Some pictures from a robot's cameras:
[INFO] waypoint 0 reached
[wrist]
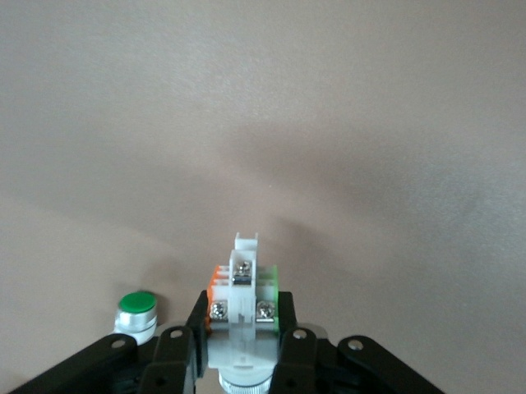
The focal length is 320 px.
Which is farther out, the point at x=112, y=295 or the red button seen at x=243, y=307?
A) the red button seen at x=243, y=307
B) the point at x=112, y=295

B

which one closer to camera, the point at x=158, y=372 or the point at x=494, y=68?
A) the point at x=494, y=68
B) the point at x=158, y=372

B

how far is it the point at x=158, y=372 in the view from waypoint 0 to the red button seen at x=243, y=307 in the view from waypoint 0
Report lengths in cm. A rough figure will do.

5 cm

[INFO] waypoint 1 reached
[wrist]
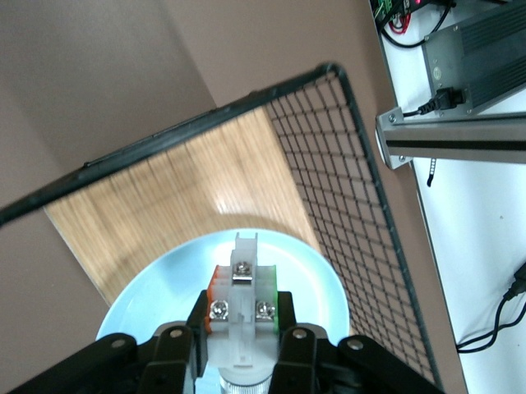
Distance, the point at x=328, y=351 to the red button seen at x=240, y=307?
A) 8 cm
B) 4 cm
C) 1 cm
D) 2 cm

B

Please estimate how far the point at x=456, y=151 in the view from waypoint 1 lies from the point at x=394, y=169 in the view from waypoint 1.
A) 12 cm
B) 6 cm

A

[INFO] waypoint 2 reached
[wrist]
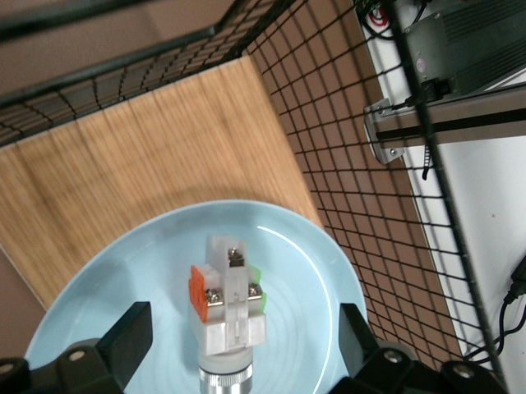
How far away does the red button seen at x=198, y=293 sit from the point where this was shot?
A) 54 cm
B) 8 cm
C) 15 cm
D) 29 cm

C

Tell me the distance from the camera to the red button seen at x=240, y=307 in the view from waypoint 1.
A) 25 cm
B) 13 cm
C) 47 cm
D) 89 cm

B

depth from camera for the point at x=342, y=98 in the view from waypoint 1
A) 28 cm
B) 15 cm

B

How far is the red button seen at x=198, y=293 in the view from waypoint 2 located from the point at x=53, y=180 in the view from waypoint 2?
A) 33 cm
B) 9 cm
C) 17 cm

B

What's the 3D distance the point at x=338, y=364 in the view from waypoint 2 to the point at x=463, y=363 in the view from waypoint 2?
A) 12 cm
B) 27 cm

A

